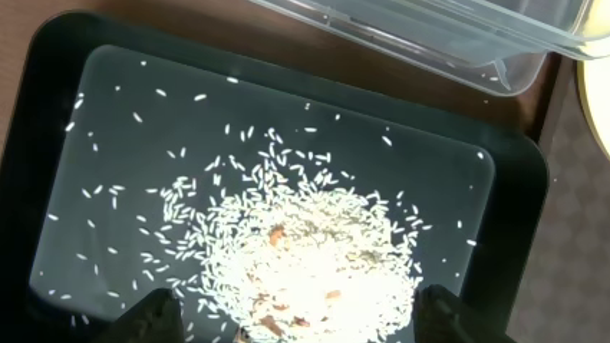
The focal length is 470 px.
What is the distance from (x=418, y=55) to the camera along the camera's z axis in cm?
26.6

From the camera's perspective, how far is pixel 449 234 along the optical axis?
0.910ft

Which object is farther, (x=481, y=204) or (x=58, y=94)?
(x=481, y=204)

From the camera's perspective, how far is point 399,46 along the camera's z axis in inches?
10.44

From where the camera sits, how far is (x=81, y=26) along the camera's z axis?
0.766 ft

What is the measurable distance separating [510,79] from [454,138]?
47 millimetres

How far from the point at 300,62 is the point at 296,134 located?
0.041 metres

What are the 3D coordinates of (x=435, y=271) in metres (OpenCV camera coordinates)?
(0.076, 0.059, 0.279)

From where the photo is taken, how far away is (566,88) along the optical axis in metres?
0.272

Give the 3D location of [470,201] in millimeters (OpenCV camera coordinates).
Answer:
(96, 17, 276)

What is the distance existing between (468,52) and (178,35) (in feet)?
0.547

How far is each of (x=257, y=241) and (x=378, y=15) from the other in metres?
0.145

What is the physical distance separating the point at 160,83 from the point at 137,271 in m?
0.110

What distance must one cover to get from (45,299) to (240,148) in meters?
0.146

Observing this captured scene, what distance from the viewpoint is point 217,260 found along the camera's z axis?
0.896ft

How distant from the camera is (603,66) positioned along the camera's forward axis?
268 millimetres

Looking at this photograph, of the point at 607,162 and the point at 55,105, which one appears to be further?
the point at 607,162

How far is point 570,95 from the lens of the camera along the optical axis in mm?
272

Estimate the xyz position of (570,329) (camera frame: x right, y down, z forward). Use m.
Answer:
(0.157, 0.093, 0.283)

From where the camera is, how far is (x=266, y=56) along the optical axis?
0.266 metres
